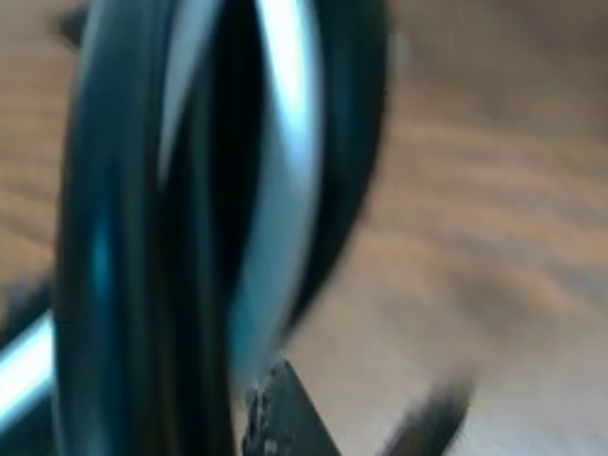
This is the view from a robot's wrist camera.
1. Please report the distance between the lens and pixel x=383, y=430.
24.6 centimeters.
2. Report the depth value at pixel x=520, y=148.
24.1 centimeters.
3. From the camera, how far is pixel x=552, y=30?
24.1 centimeters.
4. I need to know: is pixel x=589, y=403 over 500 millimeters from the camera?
No.
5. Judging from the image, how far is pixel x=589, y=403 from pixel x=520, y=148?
7.2 centimeters.
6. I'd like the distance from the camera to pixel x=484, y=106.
24.7 centimeters.
